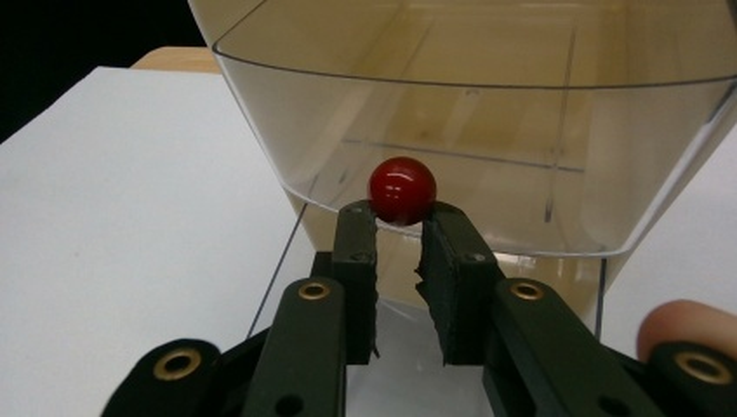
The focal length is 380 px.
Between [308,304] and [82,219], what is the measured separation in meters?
0.35

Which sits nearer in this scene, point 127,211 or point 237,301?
point 237,301

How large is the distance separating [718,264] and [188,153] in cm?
39.9

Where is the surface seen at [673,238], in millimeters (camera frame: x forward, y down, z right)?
(217, 18, 177)

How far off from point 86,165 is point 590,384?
1.494ft

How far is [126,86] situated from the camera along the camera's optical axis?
472 mm

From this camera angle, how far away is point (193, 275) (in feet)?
0.86

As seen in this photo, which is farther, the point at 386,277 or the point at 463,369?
the point at 386,277

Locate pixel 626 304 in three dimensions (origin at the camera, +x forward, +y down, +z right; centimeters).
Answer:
(19.9, 5.1, 13.7)

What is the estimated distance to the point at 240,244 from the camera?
27.4 cm

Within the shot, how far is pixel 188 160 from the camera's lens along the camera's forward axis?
1.142ft

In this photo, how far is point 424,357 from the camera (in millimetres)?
201

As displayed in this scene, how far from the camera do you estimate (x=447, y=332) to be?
0.08 m

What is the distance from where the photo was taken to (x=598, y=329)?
0.19 meters

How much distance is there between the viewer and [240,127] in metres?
0.37

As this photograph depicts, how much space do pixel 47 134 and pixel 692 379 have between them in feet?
1.87

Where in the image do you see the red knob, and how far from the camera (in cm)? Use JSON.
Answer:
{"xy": [400, 188], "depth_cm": 9.6}

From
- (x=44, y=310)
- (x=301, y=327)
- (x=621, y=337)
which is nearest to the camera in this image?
(x=301, y=327)
